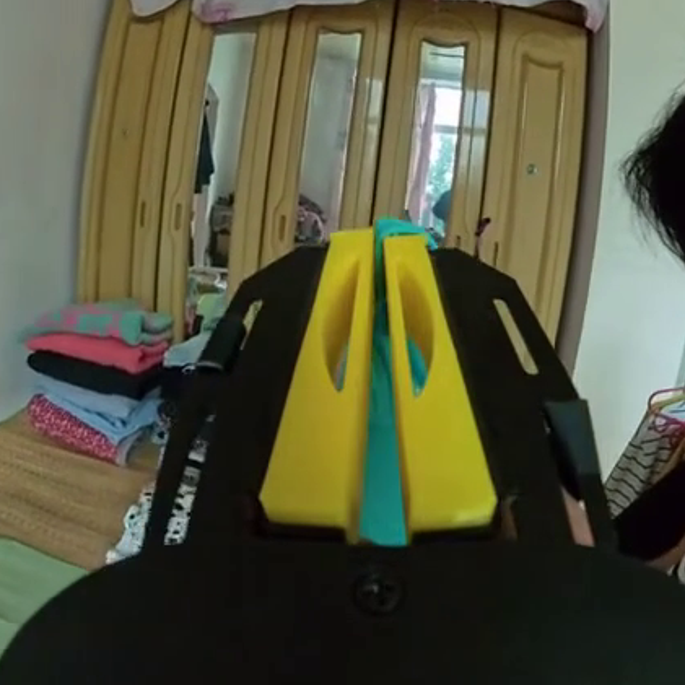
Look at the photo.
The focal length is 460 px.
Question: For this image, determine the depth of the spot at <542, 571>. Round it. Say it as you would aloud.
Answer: five centimetres

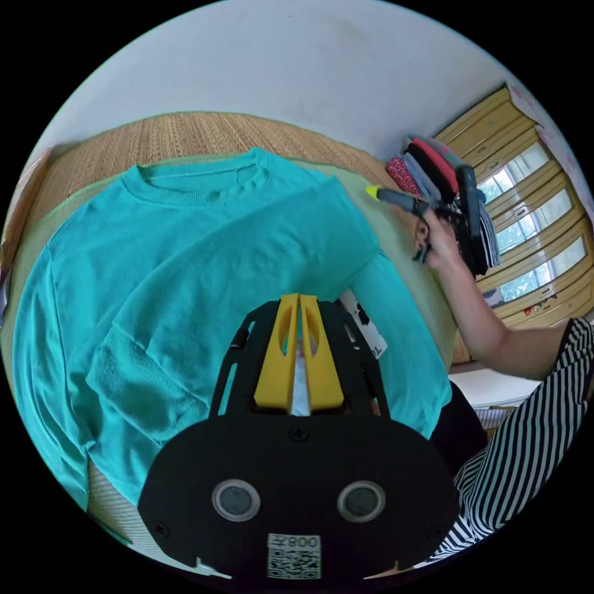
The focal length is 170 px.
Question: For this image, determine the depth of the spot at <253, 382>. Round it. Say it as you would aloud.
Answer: seven centimetres

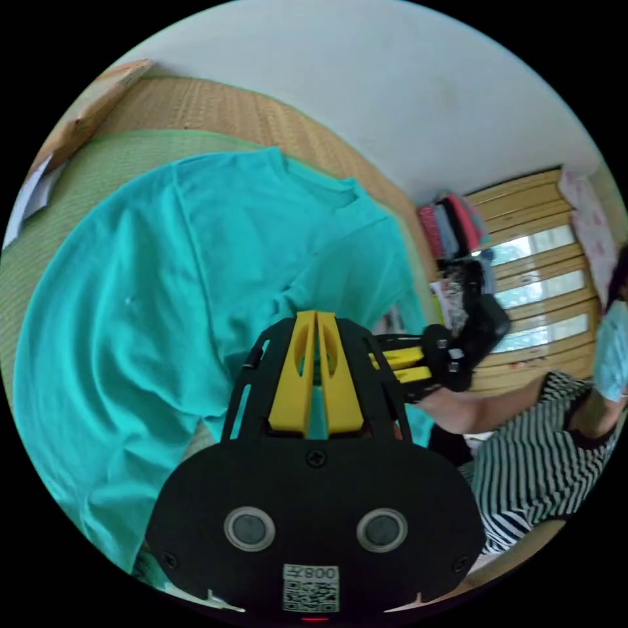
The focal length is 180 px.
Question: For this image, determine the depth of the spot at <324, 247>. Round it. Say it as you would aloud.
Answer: twenty-eight centimetres

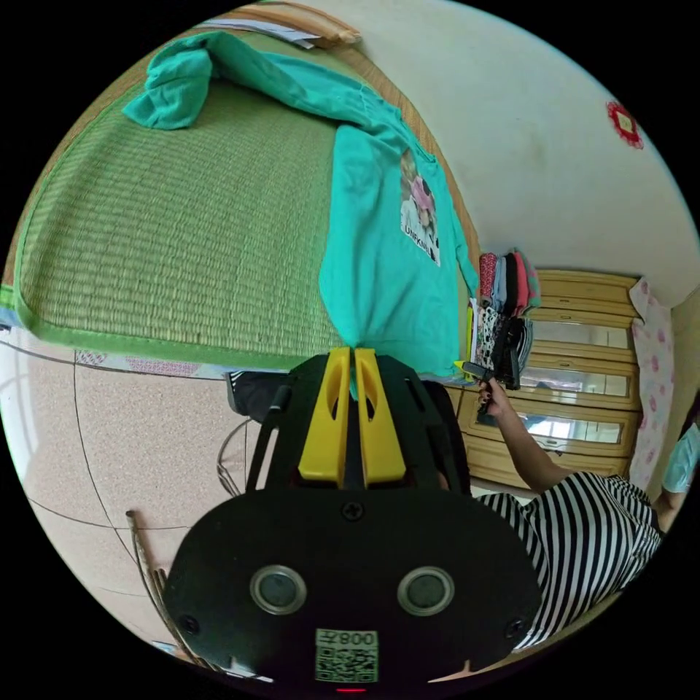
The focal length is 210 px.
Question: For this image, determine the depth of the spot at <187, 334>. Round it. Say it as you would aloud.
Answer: ten centimetres

